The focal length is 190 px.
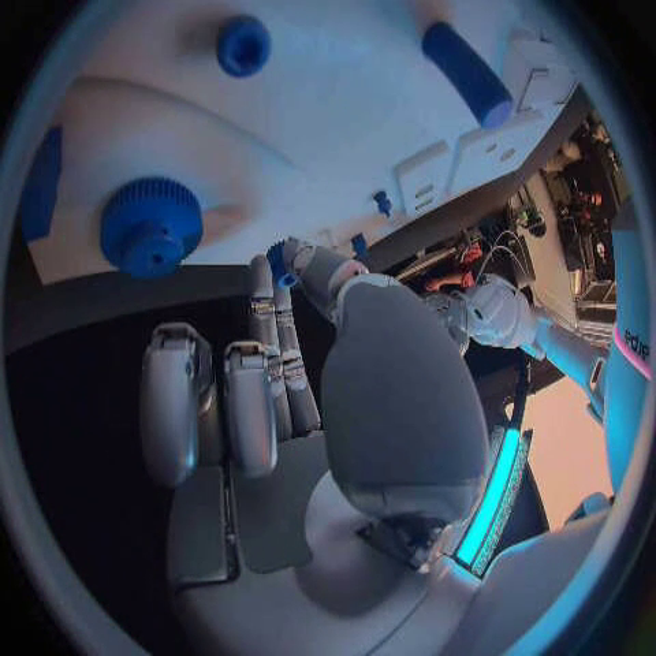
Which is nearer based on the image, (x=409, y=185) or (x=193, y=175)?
(x=193, y=175)

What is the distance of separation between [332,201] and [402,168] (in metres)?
0.07

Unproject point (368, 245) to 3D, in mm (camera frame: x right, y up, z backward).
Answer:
(78, 115, -300)

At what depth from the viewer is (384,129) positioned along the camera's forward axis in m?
0.08

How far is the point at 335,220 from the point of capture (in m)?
0.18

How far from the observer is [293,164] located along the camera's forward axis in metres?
0.09

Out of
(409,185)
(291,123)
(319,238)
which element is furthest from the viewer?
(319,238)

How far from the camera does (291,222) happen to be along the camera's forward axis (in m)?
0.15

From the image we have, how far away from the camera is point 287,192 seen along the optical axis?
0.372 feet

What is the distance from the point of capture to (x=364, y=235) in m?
0.25

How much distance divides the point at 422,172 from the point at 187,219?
0.18 meters

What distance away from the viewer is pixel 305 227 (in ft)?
0.56

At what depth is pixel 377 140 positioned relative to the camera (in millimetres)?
90

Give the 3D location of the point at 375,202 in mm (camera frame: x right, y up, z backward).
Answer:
(55, 107, -175)

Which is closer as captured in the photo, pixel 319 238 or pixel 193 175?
pixel 193 175

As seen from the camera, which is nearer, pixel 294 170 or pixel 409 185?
pixel 294 170

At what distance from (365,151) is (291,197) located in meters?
0.06

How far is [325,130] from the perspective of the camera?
72 mm

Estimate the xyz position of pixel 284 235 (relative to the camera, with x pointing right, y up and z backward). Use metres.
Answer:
(-0.037, 0.072, -0.169)

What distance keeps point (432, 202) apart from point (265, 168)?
8.56 inches

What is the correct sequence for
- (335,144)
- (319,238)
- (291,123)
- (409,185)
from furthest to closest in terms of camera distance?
1. (319,238)
2. (409,185)
3. (335,144)
4. (291,123)

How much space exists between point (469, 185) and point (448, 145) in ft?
0.41

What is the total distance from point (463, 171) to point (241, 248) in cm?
24.4
